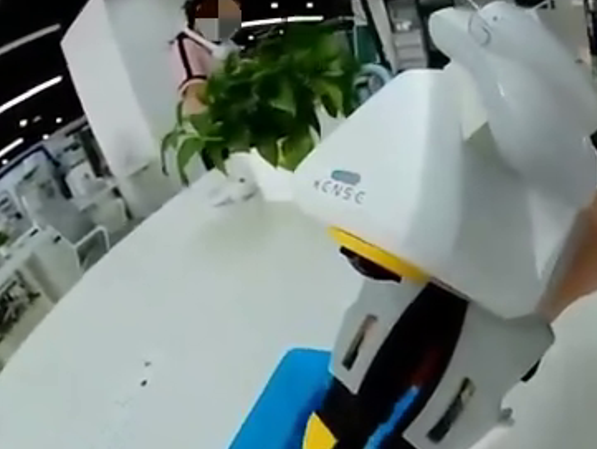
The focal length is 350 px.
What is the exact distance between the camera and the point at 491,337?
10.0cm

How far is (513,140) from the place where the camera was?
6.2cm

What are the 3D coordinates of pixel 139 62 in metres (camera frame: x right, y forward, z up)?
(-1.359, 2.520, 1.413)

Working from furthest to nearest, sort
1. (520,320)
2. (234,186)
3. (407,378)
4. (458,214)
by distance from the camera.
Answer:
(234,186)
(407,378)
(520,320)
(458,214)

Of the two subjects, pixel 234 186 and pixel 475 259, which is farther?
pixel 234 186

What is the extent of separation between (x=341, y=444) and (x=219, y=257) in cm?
48.9

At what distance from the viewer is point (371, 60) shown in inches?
67.14

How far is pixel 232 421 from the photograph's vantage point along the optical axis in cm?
28.9

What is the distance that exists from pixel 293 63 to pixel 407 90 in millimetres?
554

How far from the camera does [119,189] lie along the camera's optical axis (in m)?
2.879

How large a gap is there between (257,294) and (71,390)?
1.117 feet

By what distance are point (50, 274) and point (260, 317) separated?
7.593 ft

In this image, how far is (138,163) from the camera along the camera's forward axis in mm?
2960

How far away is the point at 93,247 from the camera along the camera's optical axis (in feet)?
6.456

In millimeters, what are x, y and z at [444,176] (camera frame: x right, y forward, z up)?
(31, 70, 11)

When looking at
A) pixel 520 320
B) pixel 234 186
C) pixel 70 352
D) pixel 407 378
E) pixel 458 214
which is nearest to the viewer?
pixel 458 214

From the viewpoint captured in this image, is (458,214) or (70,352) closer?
(458,214)

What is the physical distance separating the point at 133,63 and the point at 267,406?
3040 millimetres

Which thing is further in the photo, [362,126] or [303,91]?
[303,91]

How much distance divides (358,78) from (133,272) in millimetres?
608

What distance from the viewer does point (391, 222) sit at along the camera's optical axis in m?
0.073

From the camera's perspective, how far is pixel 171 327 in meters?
0.463

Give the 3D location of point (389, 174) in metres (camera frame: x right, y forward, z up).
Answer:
(0.020, 0.075, 0.011)
